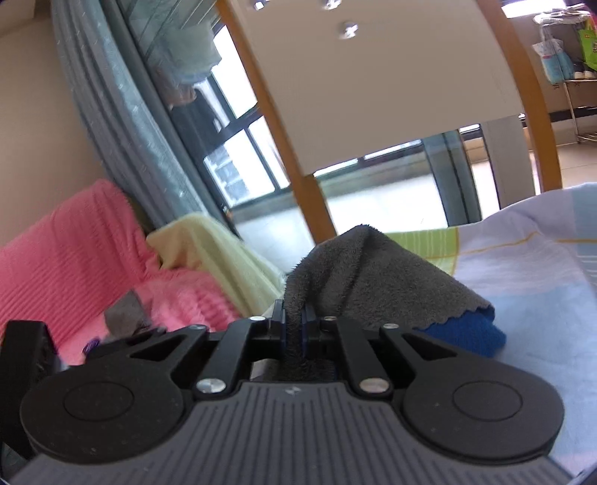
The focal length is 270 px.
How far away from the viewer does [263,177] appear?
3067mm

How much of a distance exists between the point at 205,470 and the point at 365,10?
1.232ft

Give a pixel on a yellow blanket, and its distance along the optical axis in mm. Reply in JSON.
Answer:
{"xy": [224, 257], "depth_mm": 614}

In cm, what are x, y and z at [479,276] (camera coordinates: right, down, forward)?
(18.6, 3.8, 22.9)

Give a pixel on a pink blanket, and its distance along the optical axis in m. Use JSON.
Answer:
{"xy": [75, 269], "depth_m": 0.775}

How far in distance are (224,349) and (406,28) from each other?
332mm

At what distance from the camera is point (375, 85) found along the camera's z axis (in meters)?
0.28

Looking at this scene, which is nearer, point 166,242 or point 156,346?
point 156,346

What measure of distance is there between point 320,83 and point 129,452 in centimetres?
38.3

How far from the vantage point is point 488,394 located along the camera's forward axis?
0.144ft

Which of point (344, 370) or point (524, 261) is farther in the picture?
point (524, 261)

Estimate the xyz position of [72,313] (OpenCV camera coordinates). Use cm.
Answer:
(-76.9, 26.3, 73.2)

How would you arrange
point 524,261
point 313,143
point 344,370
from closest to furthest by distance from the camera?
point 344,370 → point 524,261 → point 313,143

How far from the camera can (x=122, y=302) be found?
605 mm

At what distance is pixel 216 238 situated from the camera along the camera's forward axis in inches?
24.29

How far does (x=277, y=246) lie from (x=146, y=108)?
1.44 meters

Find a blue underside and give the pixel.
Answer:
(468,333)

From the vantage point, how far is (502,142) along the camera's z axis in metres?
0.40

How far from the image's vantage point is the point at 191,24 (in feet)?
4.26

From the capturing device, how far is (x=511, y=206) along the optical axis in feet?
0.76
